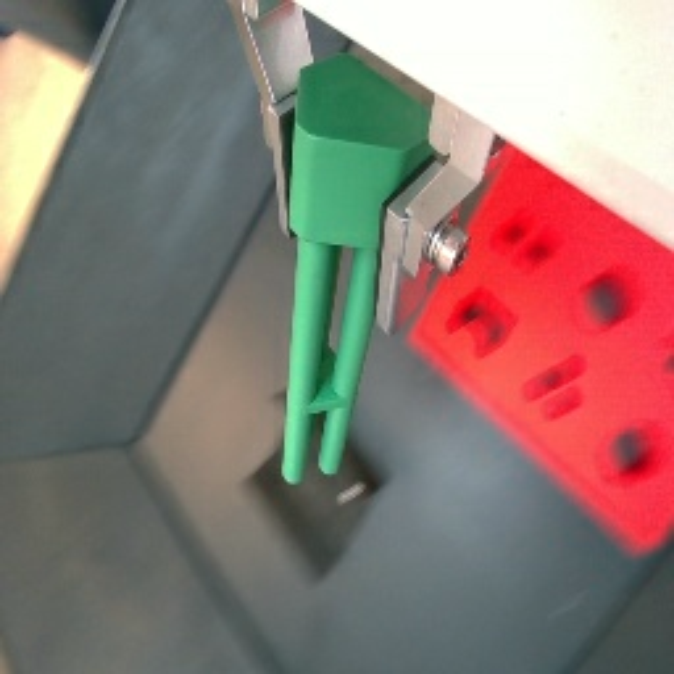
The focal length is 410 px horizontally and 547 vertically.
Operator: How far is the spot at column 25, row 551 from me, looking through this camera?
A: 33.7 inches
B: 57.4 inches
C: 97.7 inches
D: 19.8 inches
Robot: D
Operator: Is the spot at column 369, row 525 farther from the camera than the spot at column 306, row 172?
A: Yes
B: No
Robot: A
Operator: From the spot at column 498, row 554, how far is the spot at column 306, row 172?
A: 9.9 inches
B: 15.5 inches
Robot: B
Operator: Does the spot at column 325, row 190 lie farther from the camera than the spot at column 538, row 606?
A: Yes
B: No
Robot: B
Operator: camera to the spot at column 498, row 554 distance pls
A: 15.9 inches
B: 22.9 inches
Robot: A
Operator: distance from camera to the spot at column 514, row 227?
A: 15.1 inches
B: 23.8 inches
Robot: A
